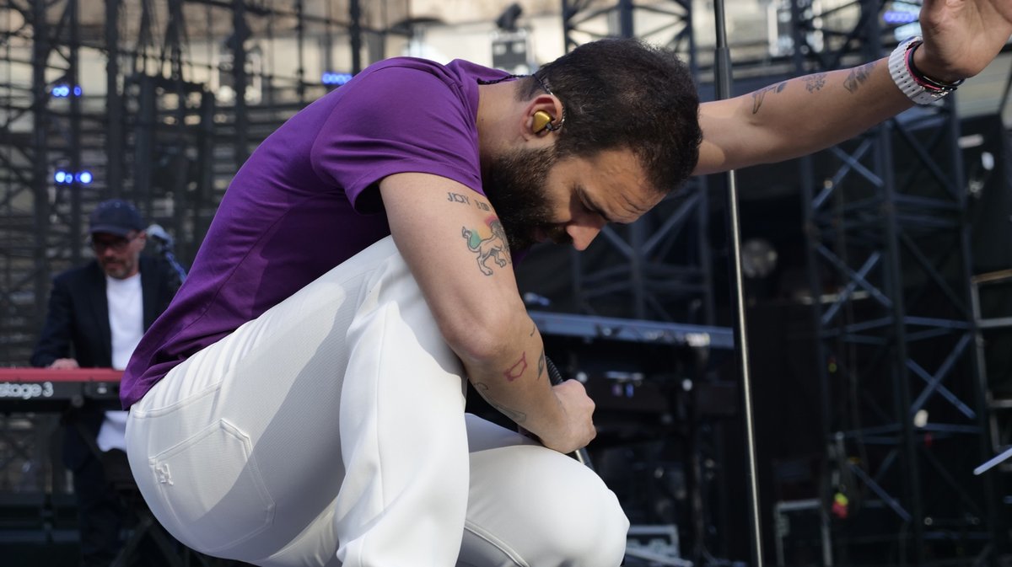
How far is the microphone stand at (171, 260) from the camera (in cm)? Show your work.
Opposite edges: (160, 238), (180, 283)
Physical size across the view ≈ 19.7 cm
Apparent size = √((180 − 160)² + (283 − 238)²) = 49 px
Focal length ≈ 1120 px
Distance from the camera = focal length × physical size / apparent size = 1120 × 19.7 / 49 = 450.3 cm
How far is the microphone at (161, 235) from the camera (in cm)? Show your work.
Opposite edges: (148, 226), (173, 245)
Physical size across the view ≈ 12.3 cm
Apparent size = √((173 − 148)² + (245 − 226)²) = 31 px
Distance from the camera = focal length × physical size / apparent size = 1120 × 12.3 / 31 = 444.4 cm
